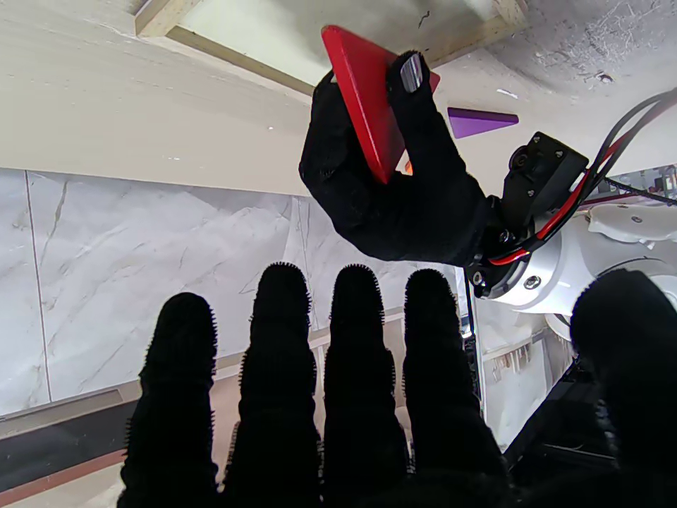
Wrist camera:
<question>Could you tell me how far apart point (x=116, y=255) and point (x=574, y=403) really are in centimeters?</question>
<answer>443.8 centimetres.</answer>
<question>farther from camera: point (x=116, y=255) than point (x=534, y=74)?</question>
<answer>Yes.</answer>
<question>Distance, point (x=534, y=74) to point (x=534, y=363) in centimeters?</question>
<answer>212.7 centimetres.</answer>
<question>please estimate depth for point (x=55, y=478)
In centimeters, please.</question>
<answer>45.8 centimetres.</answer>
